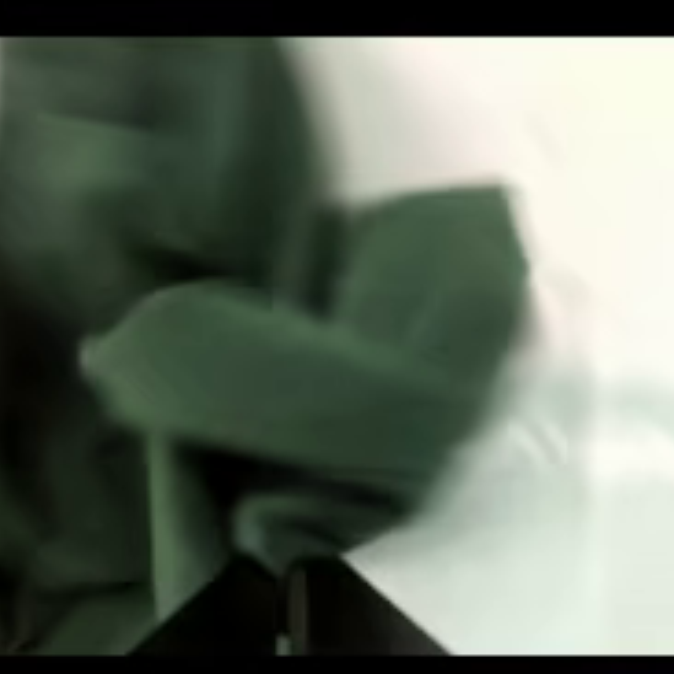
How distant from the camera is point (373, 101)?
0.24 metres

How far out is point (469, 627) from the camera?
9.88 inches

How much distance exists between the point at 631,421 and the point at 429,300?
5.9 centimetres

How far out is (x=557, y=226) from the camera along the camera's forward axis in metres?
0.21

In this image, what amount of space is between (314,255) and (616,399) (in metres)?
0.09

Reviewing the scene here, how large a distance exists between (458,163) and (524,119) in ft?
0.07

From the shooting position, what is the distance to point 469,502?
0.24 meters

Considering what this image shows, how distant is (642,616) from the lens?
8.84 inches

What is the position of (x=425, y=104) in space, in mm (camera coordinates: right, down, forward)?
(23, -60, 227)

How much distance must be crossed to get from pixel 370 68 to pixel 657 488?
133mm

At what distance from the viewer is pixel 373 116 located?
236 mm

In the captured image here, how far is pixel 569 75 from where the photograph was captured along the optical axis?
208 millimetres

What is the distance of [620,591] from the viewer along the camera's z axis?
22.6 cm

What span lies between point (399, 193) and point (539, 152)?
4.0 centimetres

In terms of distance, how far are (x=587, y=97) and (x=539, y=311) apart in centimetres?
5.2

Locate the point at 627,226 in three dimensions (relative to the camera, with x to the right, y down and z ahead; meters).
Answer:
(0.067, -0.025, 0.203)

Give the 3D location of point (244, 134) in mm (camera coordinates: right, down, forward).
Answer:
(-26, -56, 238)

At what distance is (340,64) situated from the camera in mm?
240
